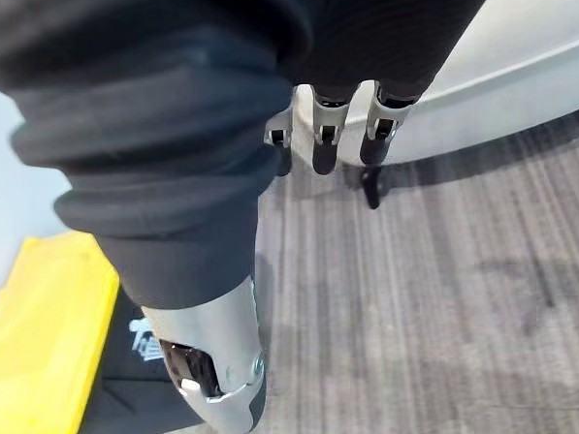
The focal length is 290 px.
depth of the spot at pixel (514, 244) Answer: The depth is 0.529 m.
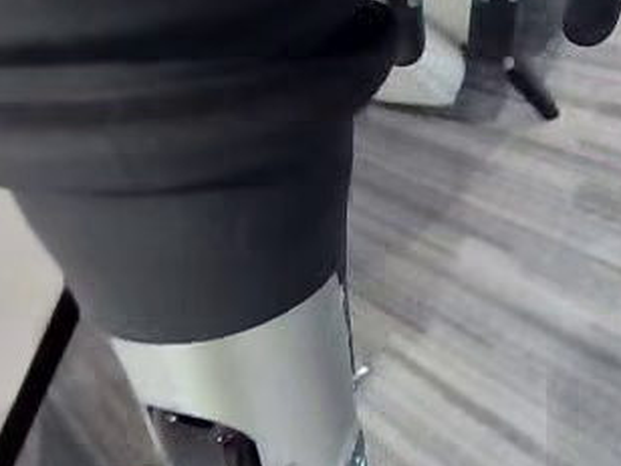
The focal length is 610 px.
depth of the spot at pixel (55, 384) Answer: The depth is 1.239 m.
